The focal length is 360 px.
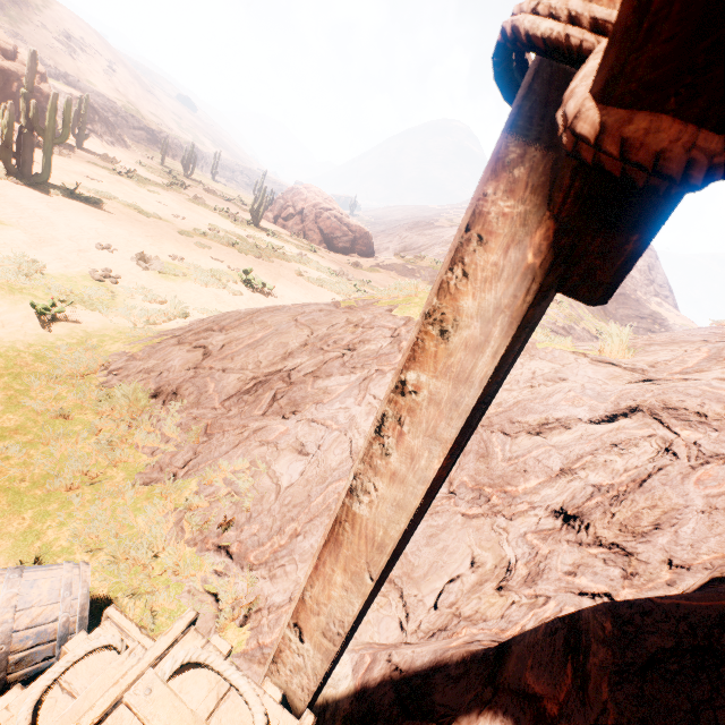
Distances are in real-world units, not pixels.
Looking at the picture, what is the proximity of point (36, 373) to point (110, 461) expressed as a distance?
2128mm

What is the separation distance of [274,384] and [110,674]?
2.62 metres

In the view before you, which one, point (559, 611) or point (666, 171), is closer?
point (666, 171)

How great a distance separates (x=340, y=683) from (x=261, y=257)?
17652 millimetres

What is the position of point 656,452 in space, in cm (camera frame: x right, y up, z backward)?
(216, -66, -266)

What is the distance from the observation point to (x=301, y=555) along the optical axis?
290cm

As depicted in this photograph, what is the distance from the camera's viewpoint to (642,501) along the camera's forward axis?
248 cm

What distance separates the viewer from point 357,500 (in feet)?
3.67

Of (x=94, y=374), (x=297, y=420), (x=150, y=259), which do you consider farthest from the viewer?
(x=150, y=259)

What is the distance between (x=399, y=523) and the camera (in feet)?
3.41

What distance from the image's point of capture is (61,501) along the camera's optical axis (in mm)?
3113

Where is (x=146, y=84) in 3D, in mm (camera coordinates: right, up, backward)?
(-42974, 55381, -72188)

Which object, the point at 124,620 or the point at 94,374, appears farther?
the point at 94,374

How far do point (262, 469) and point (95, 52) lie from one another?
3579 inches

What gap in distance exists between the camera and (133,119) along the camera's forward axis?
55875 mm

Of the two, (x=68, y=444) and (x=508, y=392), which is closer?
(x=508, y=392)

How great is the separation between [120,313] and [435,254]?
36966mm

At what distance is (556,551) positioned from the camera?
8.12 ft

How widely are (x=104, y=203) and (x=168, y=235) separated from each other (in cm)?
284

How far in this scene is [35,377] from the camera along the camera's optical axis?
176 inches

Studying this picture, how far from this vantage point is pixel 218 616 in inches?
102

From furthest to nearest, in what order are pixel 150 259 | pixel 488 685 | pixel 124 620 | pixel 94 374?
pixel 150 259, pixel 94 374, pixel 124 620, pixel 488 685

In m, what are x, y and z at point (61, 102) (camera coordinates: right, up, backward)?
(-26.23, 22.67, -31.61)
